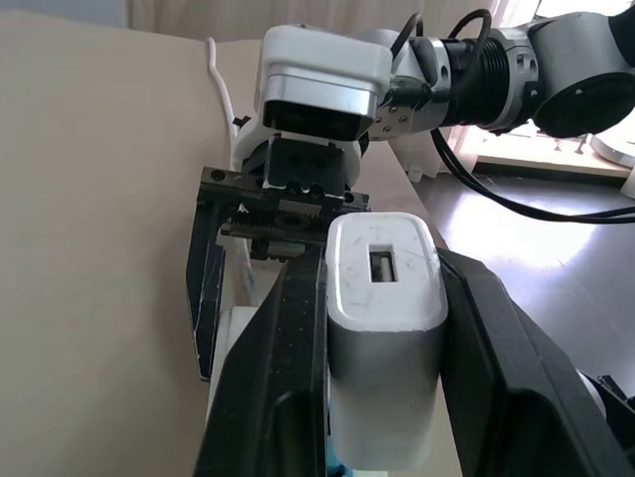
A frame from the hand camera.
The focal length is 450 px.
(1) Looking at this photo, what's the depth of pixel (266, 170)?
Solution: 0.191 m
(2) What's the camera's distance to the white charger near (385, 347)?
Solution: 0.079 m
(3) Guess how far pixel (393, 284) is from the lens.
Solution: 0.084 m
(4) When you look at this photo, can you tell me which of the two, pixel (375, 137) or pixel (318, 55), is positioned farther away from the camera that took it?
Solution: pixel (375, 137)
